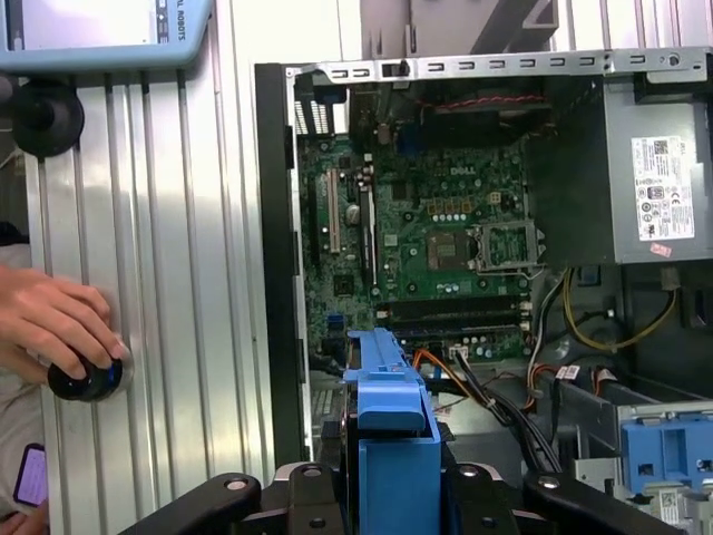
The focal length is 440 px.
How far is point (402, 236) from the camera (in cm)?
46.5
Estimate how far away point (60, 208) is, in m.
0.481
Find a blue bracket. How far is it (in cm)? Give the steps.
Pixel: (399, 437)
Endpoints: (360, 436), (437, 428)
Span in pixels = √((437 - 360)² + (436 - 428)²) = 77 px
Actual span ≈ 2.1 cm
Distance from the camera = focal length · actual span / span in pixels = 440 · 2.1 / 77 = 12.0 cm
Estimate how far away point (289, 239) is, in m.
0.309
